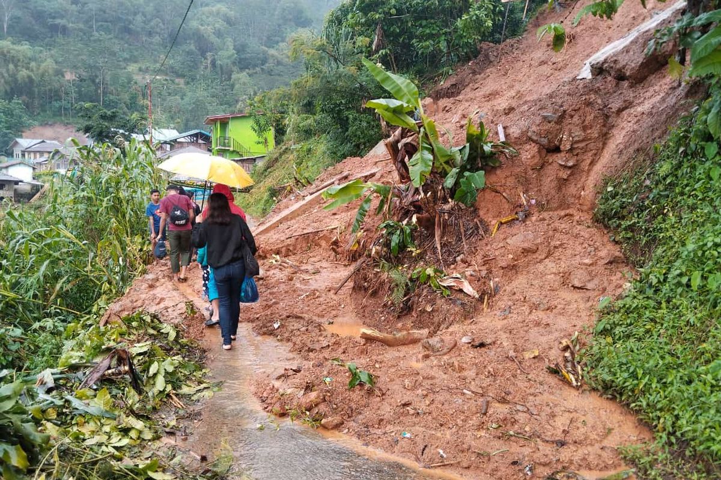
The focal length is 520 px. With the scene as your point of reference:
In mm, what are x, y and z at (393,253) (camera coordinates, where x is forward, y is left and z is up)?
(6492, -419, -170)

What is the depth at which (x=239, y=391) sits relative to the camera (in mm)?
4508

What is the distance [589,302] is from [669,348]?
1220mm

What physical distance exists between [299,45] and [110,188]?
28.5 ft

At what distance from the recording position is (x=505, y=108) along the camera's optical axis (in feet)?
27.2

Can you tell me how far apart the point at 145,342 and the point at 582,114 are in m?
5.82

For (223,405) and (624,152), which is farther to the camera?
(624,152)

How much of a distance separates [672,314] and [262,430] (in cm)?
330

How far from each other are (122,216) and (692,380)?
884cm

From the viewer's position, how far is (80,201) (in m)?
9.20

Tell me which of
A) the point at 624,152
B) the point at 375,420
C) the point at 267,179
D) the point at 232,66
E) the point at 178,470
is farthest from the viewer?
the point at 232,66

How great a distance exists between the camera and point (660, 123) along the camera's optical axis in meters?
5.86

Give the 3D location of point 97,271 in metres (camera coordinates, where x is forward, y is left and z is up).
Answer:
(8.20, 4.17, -0.50)

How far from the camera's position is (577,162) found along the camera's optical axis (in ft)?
21.5

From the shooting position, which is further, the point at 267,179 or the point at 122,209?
the point at 267,179

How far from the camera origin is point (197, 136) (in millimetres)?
45219

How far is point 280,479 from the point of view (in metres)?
3.27

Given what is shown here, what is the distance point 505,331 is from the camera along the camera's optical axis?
4.98 m

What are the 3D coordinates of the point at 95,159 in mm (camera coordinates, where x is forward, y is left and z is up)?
(9977, 5110, 1549)

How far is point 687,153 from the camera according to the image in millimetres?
5129

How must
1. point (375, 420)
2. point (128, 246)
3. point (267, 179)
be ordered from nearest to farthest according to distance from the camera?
1. point (375, 420)
2. point (128, 246)
3. point (267, 179)

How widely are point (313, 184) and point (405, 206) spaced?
7.34 metres

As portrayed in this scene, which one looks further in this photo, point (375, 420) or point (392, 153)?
point (392, 153)
